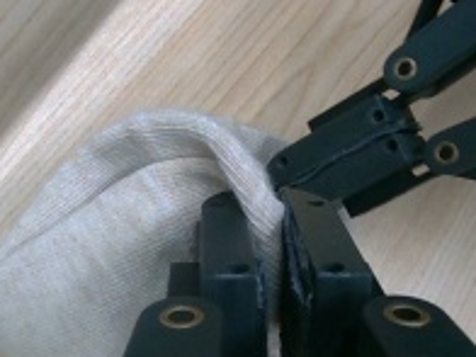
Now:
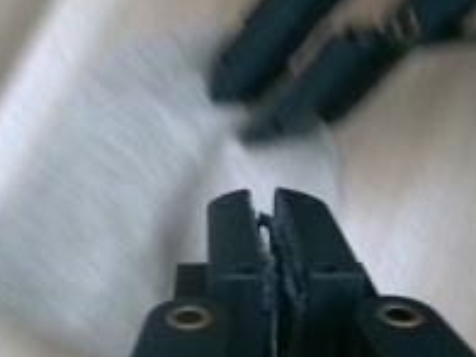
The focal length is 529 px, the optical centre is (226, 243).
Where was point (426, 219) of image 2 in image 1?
hidden
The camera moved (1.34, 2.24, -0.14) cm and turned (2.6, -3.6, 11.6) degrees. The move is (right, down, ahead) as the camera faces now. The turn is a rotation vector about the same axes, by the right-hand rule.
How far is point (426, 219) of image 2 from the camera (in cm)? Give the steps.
In image 1: hidden, so can't triangulate
Depth by eye ≈ 16.0 cm
